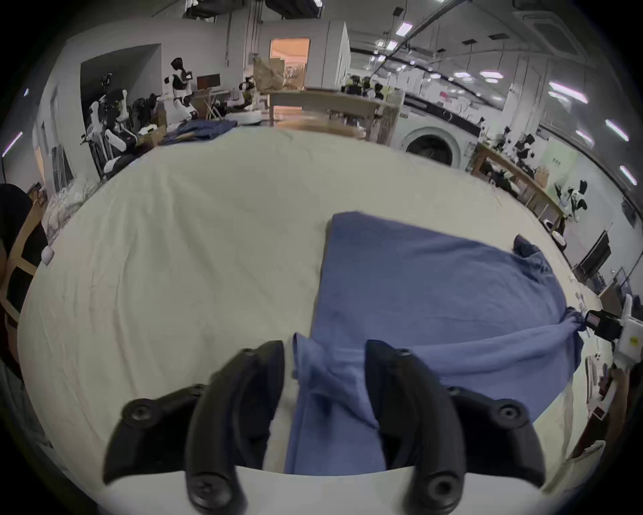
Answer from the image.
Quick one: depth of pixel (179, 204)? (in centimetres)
Depth: 25.9 cm.
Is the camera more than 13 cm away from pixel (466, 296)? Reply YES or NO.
YES
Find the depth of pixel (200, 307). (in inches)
Looks like 6.4 in.
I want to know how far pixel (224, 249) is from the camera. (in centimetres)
Somewhere near 21.3 cm.
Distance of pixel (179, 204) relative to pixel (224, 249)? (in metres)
Best guess: 0.155 m.
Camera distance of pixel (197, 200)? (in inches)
That's 10.7 in.
